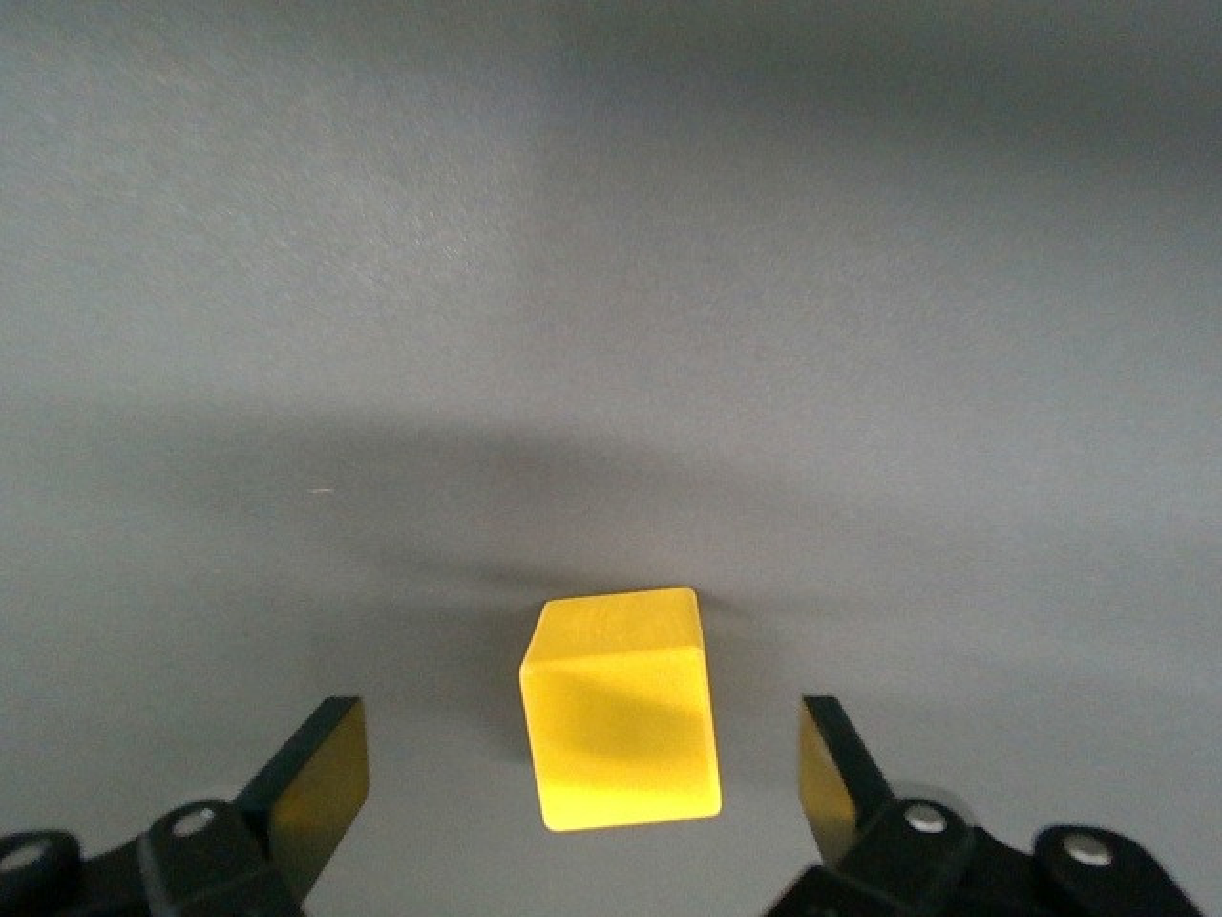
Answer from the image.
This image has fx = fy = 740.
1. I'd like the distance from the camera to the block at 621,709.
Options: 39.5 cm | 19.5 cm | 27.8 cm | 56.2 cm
19.5 cm
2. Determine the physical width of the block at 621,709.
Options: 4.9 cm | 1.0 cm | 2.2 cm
4.9 cm
